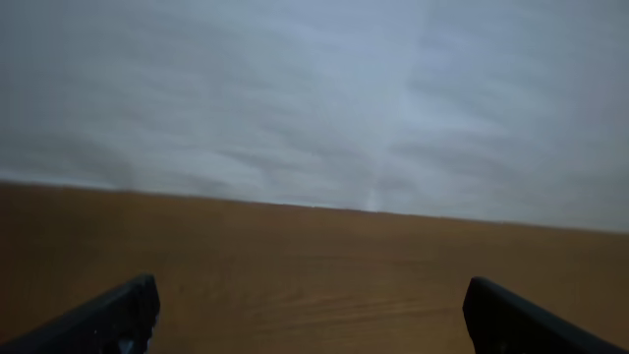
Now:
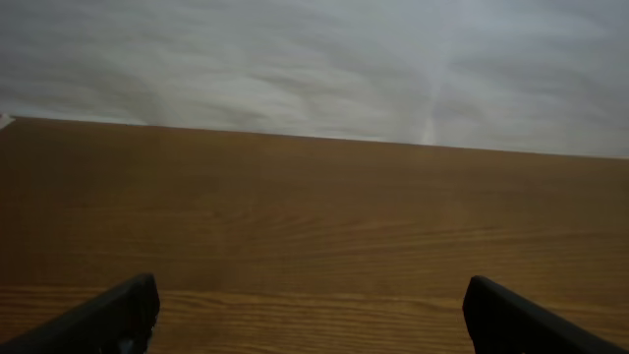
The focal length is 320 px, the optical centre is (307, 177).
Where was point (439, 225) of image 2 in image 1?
[369, 297]
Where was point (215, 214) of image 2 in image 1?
[180, 290]
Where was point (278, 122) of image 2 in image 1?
[240, 190]
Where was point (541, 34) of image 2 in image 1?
[458, 130]
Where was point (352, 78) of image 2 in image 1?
[306, 156]
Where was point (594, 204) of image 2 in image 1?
[496, 272]
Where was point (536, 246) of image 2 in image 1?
[443, 316]
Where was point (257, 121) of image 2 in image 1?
[222, 189]
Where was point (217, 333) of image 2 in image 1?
out of view
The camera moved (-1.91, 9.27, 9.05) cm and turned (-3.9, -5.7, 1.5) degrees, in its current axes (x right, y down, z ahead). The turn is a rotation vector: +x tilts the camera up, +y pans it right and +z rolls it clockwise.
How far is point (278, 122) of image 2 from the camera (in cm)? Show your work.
In image 1: (240, 190)
Lens distortion: small
Without the rotation = (240, 190) rotated by (3.9, 5.7, -1.5) degrees = (273, 169)
Parallax in y = 169 − 122 = 47 px
Pixels from centre = 169 − 177 = -8 px
Depth = (focal length × move down − pixels from centre × move ahead) ÷ parallax = (320 × 9.27 − (-8) × 9.05) ÷ 47 = (2966.4 − (-72.4)) ÷ 47 = 3038.8 ÷ 47 = 64.7 cm
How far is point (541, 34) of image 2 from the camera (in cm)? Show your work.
In image 1: (458, 130)
Lens distortion: small
Without the rotation = (458, 130) rotated by (3.9, 5.7, -1.5) degrees = (500, 100)
Parallax in y = 100 − 34 = 66 px
Pixels from centre = 100 − 177 = -77 px
Depth = (focal length × move down − pixels from centre × move ahead) ÷ parallax = (320 × 9.27 − (-77) × 9.05) ÷ 66 = (2966.4 − (-696.85)) ÷ 66 = 3663.25 ÷ 66 = 55.5 cm
